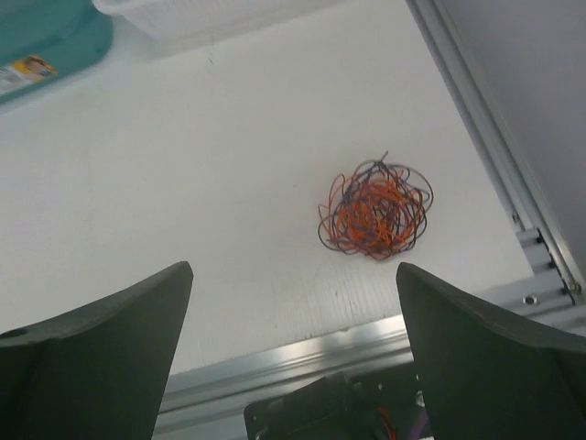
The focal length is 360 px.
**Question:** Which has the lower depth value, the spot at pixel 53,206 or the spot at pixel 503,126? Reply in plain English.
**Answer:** Going with the spot at pixel 503,126.

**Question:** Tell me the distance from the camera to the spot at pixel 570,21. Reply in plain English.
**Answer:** It's 333 millimetres away.

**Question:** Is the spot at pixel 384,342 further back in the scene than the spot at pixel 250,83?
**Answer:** no

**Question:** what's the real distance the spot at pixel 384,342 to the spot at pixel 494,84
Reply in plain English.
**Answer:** It's about 357 millimetres.

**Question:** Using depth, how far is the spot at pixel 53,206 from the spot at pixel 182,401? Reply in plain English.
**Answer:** About 337 millimetres apart.

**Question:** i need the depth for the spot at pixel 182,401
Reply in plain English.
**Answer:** Roughly 411 millimetres from the viewpoint.

